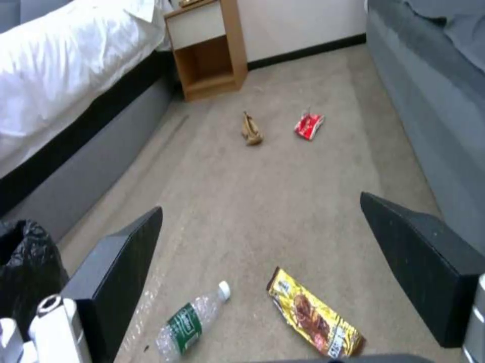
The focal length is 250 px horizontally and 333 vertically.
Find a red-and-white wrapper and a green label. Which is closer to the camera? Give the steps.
Red-and-white wrapper: at (307, 126), depth ≈ 103.1 cm
Green label: at (186, 326), depth ≈ 50.5 cm
Compare the depths: 50.5 < 103.1
Closer: green label
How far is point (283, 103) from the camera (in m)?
1.321
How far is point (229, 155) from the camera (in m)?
1.077
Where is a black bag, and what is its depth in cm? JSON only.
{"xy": [33, 273], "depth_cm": 43.3}
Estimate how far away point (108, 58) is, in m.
1.138
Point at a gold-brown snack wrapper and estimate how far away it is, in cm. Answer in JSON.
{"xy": [321, 325], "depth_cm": 48.7}
